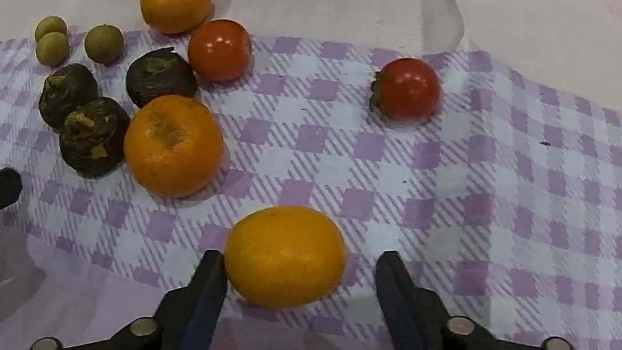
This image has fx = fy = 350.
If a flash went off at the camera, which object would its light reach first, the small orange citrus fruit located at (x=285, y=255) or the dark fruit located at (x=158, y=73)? The small orange citrus fruit
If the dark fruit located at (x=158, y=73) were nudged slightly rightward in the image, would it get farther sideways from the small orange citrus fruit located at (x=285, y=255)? No
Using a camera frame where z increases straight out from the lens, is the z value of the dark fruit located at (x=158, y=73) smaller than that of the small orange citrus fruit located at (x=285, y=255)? No
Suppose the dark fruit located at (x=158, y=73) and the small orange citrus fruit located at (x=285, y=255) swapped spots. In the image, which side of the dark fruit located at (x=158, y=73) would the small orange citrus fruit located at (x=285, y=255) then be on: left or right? Left
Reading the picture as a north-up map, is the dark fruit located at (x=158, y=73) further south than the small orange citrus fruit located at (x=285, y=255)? No
